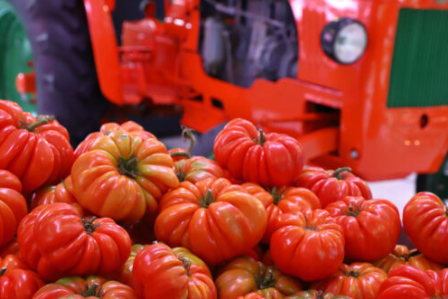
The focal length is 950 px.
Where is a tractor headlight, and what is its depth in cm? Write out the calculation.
Pixel: (344, 40)
Endpoints: (321, 37), (367, 42)
Span in the image = √((367 - 321)² + (42 - 37)²) = 46 px
Actual span ≈ 21.1 cm
Depth = focal length · actual span / span in the image = 950 · 21.1 / 46 = 435.8 cm
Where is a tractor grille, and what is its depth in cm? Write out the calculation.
Pixel: (426, 57)
Endpoints: (413, 106), (439, 10)
Span in the image = √((439 - 413)² + (106 - 10)²) = 99 px
Actual span ≈ 48.3 cm
Depth = focal length · actual span / span in the image = 950 · 48.3 / 99 = 463.5 cm
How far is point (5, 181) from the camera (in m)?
3.078
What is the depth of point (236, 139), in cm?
334.6
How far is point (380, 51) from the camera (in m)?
4.480
